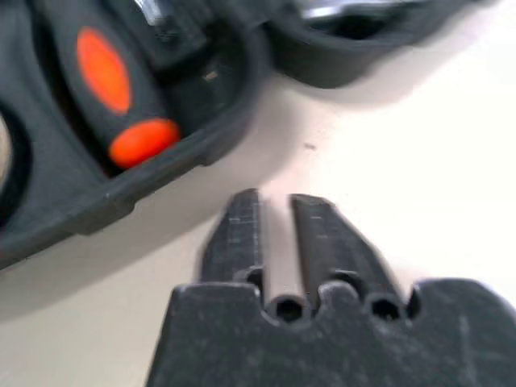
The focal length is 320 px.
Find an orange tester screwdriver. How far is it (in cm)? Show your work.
Pixel: (114, 88)
Edge pixels: (73, 94), (139, 56)
Apparent size = √((139 − 73)² + (94 − 56)²) = 76 px
Physical size ≈ 2.6 cm
Distance = focal length × physical size ÷ apparent size = 320 × 2.6 ÷ 76 = 10.9 cm
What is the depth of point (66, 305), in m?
0.107
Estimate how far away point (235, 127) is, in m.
0.104
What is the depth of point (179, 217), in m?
0.116
